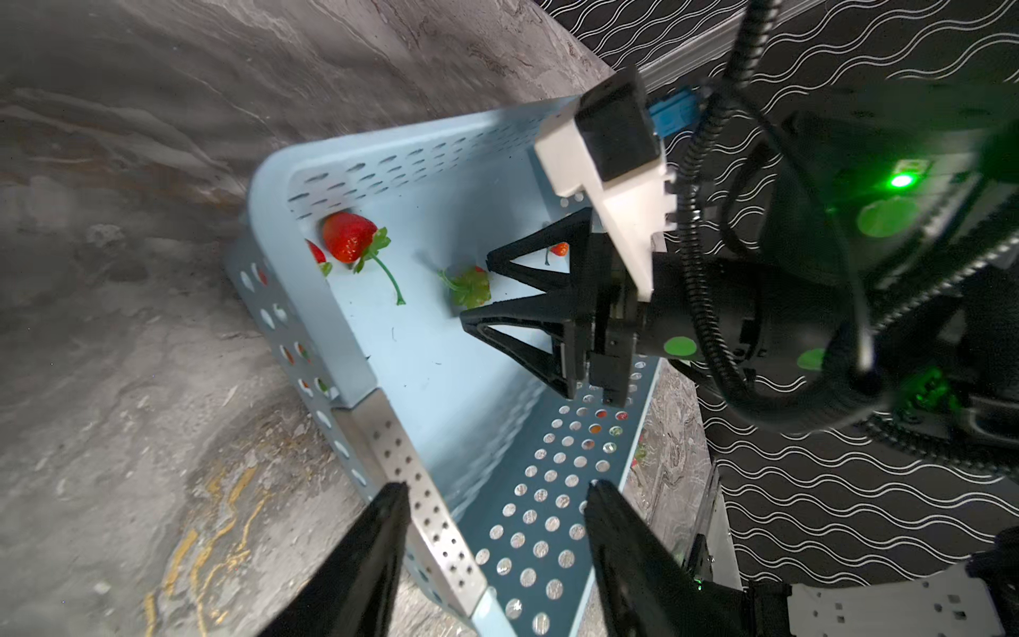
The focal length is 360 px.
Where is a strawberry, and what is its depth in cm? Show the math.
Position in the image: (355, 240)
Opposite edges: (356, 273), (387, 231)
Size in pixels = sqrt((387 - 356)^2 + (273 - 231)^2) = 52 px
Real size ≈ 2.6 cm
Depth = focal length * real size / size in pixels = 360 * 2.6 / 52 = 18.0 cm
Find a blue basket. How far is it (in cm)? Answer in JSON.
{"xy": [433, 414], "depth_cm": 21.9}
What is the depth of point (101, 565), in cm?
11.3
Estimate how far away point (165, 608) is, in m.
0.122
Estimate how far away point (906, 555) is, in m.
0.584
